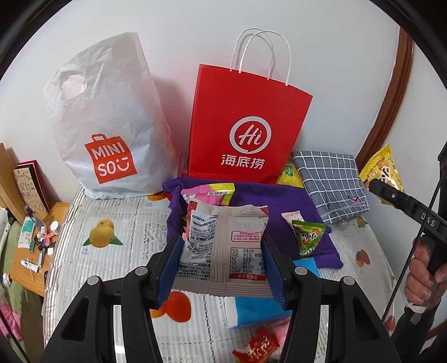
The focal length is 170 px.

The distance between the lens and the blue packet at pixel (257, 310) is 18cm.
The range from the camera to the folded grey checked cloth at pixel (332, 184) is 46cm.
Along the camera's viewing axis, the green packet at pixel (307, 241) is 30cm out.
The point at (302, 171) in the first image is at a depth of 44cm.
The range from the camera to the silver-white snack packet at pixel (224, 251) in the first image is 10cm.
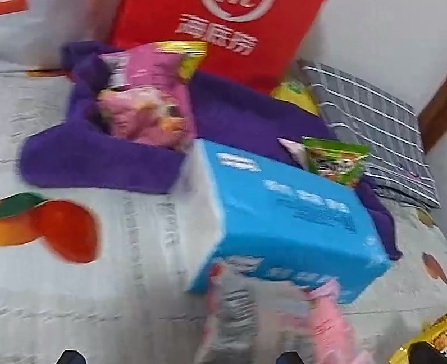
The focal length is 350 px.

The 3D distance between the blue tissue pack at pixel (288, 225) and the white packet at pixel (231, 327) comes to 8cm.
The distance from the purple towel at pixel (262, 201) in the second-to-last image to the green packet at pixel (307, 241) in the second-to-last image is 15cm.
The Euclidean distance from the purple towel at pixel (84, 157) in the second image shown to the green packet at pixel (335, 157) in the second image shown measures 25cm.
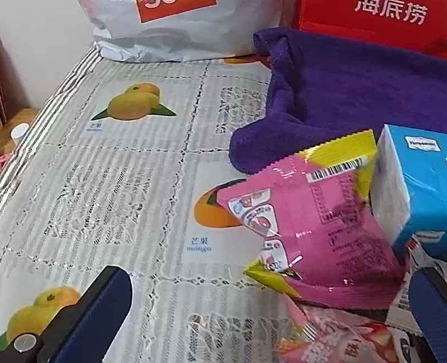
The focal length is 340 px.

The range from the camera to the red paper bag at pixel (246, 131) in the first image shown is 31cm.
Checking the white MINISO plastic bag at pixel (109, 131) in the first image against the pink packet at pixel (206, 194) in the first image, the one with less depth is the white MINISO plastic bag.
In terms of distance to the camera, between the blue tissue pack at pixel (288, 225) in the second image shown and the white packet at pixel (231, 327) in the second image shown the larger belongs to the blue tissue pack.
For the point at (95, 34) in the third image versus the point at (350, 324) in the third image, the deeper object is the point at (95, 34) in the third image.
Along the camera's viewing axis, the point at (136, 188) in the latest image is 26cm out.
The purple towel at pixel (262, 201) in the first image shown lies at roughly 41cm from the camera.
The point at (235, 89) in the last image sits 36cm from the camera.
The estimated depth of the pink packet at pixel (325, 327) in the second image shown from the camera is 20cm.
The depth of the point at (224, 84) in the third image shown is 36cm.
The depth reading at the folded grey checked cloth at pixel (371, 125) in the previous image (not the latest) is 58cm.
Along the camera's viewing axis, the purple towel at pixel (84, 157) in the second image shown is 22cm out.
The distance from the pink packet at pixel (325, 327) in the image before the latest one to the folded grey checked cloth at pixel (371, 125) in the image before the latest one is 47cm.
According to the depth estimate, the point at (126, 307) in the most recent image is 11cm from the camera.
